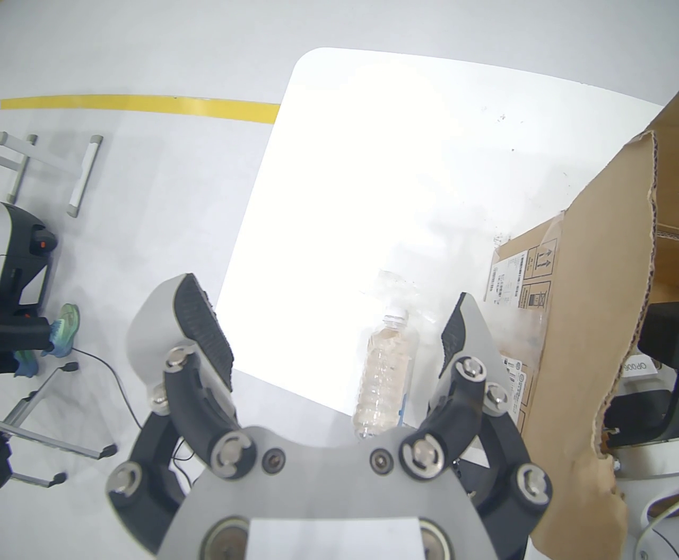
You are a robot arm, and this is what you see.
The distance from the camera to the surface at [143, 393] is 1.132 m.
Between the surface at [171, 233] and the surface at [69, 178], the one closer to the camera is the surface at [171, 233].
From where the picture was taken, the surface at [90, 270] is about 1.263 m away.
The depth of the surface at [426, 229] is 0.381 m.
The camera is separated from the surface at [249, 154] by 1.142 m.
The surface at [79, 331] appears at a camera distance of 1.242 m.
